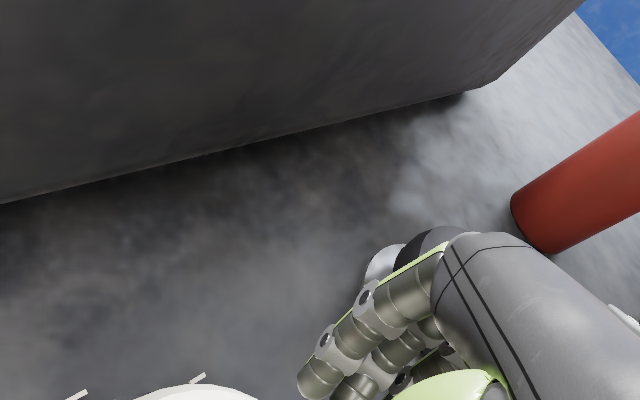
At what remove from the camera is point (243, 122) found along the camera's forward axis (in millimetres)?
280

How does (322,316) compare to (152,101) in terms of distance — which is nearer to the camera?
(152,101)

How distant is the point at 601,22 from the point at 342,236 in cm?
123.5

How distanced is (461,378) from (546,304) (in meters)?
0.02

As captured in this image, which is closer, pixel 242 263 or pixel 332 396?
pixel 332 396

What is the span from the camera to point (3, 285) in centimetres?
22.3

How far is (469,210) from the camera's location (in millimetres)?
465

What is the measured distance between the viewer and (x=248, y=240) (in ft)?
1.01

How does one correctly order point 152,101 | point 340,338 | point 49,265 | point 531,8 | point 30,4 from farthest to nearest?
point 531,8 → point 49,265 → point 152,101 → point 340,338 → point 30,4

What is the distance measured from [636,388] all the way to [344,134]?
0.36 metres

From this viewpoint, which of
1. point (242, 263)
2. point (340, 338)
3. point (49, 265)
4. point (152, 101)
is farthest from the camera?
point (242, 263)

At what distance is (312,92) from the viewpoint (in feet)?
0.98

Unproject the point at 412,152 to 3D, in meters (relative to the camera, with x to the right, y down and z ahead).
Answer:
(0.088, -0.045, 0.465)

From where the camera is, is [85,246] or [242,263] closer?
[85,246]

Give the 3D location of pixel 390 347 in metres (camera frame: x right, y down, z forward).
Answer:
(0.027, 0.056, 0.186)

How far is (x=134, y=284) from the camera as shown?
0.26 metres

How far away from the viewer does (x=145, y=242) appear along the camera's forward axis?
271mm

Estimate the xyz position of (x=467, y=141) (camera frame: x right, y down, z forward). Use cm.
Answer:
(16.1, -6.4, 53.5)

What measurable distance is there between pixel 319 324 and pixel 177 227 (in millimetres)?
105

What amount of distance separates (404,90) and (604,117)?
61.9 cm

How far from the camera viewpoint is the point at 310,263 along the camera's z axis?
32.7 cm

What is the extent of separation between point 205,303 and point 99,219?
73 millimetres

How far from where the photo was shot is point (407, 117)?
0.49 metres
